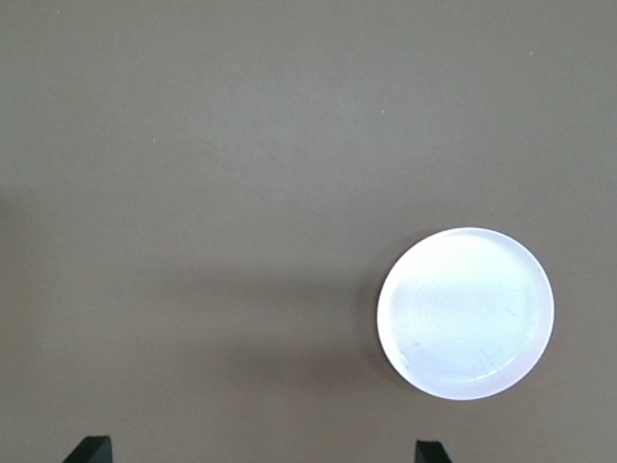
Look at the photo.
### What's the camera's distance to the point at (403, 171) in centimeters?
54.6

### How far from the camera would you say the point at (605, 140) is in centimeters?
54.2

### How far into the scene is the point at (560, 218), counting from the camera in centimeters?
54.8

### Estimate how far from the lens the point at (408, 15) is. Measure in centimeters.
53.5

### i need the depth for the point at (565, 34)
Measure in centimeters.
53.5

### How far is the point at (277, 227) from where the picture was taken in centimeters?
55.0

